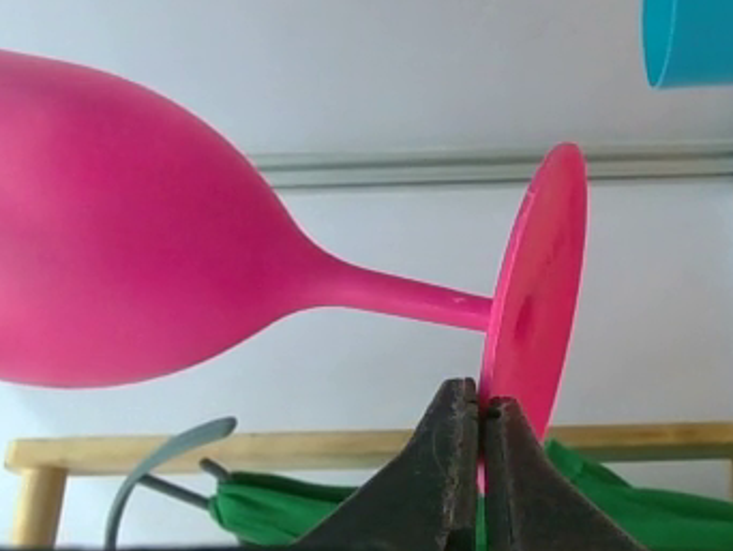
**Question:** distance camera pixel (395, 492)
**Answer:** about 94 millimetres

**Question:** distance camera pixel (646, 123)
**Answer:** about 786 millimetres

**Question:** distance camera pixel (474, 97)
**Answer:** about 761 millimetres

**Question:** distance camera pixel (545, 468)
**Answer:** about 100 millimetres

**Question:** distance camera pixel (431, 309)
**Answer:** about 176 millimetres

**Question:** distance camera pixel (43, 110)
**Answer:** about 186 millimetres

